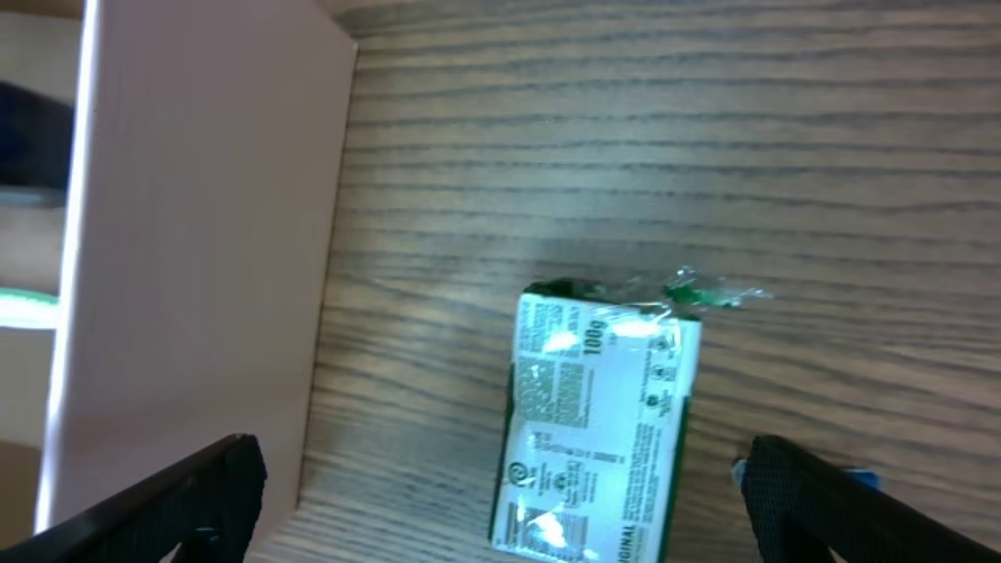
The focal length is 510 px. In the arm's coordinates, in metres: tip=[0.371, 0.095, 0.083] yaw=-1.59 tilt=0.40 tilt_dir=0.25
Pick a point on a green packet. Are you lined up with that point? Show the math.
Green packet: pixel (606, 344)
Where the gripper would land: (520, 381)
Offset right in the picture ≈ 0.026 m
Offset up in the picture ≈ 0.012 m
Picture right, in the arm's axes = (cos(yaw), sin(yaw)) = (cos(-1.59), sin(-1.59)) = (-0.019, -1.000)
Picture up, in the arm's axes = (-sin(yaw), cos(yaw)) = (1.000, -0.019)
Move = offset right * picture right + offset up * picture up = 0.026 * (-0.019, -1.000) + 0.012 * (1.000, -0.019) = (0.012, -0.026) m
Target = tip + move = (0.371, 0.095) + (0.012, -0.026) = (0.383, 0.069) m
Length of the move = sqrt(0.012^2 + (-0.026)^2) = 0.029 m
Lined up (within 0.02 m)? 0.029 >= 0.02, so no
